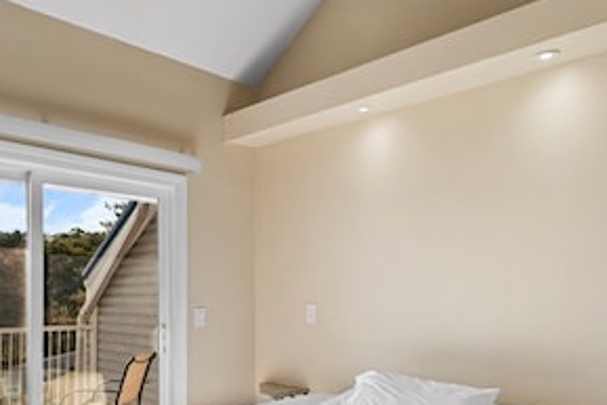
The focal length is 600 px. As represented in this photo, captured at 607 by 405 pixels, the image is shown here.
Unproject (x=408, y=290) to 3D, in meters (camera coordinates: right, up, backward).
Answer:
(0.59, -0.53, -3.56)

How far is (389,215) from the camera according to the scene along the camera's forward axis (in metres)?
3.71

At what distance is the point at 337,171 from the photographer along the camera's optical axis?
3995mm

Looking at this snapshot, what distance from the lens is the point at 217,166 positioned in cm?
422

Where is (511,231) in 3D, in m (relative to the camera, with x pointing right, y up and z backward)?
(1.03, -0.17, -3.23)

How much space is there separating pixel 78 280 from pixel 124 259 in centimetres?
39

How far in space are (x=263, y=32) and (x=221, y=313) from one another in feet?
6.28

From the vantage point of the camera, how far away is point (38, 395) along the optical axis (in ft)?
9.89

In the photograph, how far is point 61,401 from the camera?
125 inches

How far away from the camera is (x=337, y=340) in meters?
3.83

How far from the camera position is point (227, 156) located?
4322 millimetres

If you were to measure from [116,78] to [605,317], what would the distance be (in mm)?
2896

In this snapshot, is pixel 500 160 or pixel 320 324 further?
pixel 320 324

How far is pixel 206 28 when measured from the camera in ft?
12.8

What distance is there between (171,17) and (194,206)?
1.17 meters

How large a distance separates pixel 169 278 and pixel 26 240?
1.01 meters

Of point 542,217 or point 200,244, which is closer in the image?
point 542,217

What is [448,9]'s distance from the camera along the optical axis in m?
3.57

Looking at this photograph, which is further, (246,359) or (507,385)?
(246,359)

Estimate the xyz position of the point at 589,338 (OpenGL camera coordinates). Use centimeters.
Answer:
(131, -66, -293)

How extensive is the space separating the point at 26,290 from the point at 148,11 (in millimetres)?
1769
